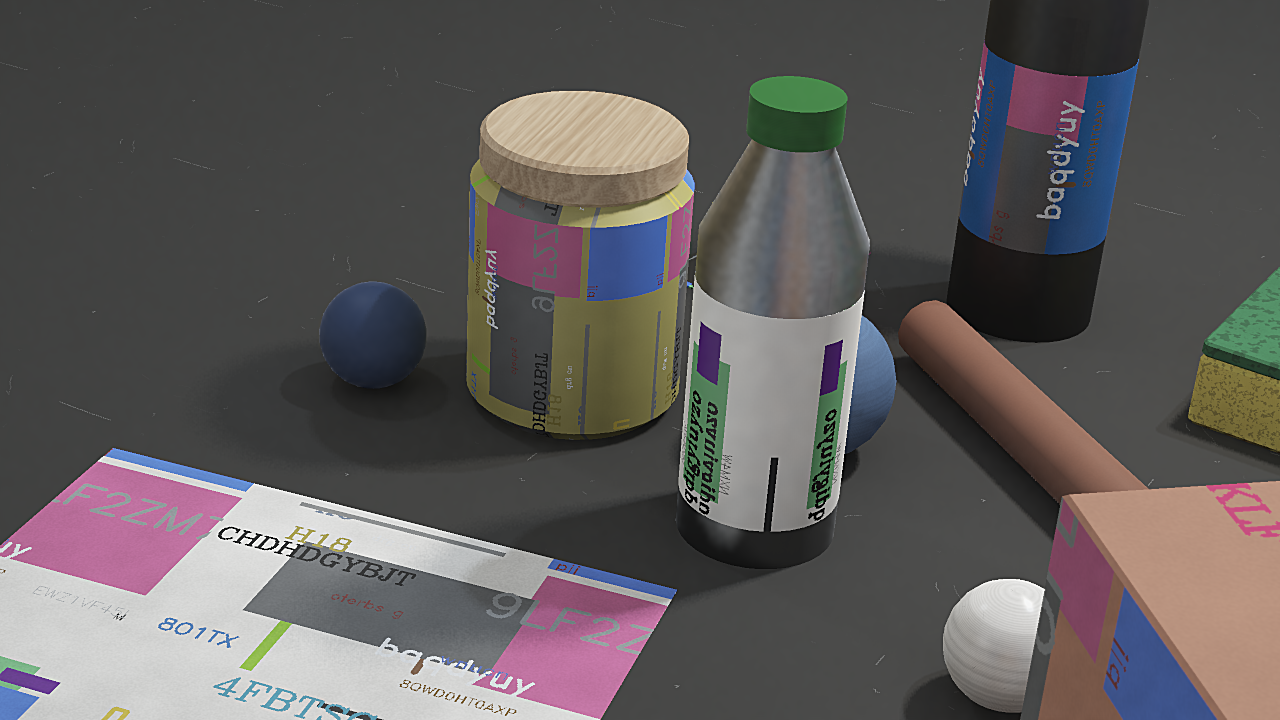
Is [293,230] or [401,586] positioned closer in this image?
[401,586]

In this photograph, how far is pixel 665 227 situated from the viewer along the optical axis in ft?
2.324

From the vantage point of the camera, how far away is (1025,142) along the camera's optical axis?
0.790 m

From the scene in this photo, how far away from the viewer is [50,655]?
24.17 inches

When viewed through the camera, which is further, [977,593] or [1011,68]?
[1011,68]

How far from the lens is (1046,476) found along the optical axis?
0.713m

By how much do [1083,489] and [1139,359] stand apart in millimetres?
144

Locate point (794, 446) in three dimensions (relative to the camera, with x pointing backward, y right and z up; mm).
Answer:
(-654, 50, -28)

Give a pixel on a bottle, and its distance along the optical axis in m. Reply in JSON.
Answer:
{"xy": [774, 337], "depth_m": 0.634}

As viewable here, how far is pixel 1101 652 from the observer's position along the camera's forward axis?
319 mm

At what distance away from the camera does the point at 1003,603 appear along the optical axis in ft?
1.968

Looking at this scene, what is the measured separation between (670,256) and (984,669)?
0.197 meters

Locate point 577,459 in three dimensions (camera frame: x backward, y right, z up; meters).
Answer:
(-0.730, -0.022, -0.036)

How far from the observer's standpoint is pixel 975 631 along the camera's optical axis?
599 mm

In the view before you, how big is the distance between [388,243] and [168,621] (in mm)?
279

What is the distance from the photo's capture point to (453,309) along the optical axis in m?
0.825

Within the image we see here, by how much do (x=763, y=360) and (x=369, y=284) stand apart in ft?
0.599

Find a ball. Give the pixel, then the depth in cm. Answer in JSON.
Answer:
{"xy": [372, 335], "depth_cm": 74.1}

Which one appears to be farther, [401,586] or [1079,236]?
[1079,236]
